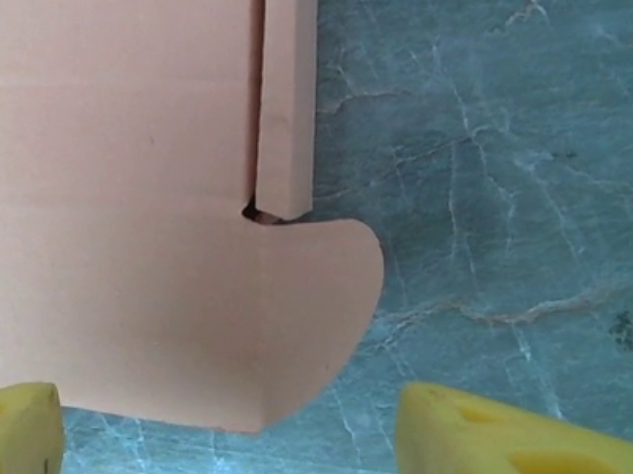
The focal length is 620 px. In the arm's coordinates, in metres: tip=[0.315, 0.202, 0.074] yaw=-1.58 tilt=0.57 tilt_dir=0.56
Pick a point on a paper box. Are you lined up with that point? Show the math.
Paper box: at (14, 30)
Spot straight below the gripper: (271, 366)
Gap right in the picture ≈ -0.065 m
Gap up in the picture ≈ 0.071 m
Picture right, in the arm's axes = (cos(yaw), sin(yaw)) = (cos(-1.58), sin(-1.58)) = (-0.009, -1.000)
Picture up, in the arm's axes = (-sin(yaw), cos(yaw)) = (1.000, -0.009)
Move = gap right * picture right + gap up * picture up = -0.065 * (-0.009, -1.000) + 0.071 * (1.000, -0.009) = (0.072, 0.064) m
New position = tip + move = (0.315, 0.202) + (0.072, 0.064) = (0.387, 0.266) m
Distance to move = sqrt(0.072^2 + 0.064^2) = 0.096 m
Lined up (within 0.02 m)? 0.096 >= 0.02, so no
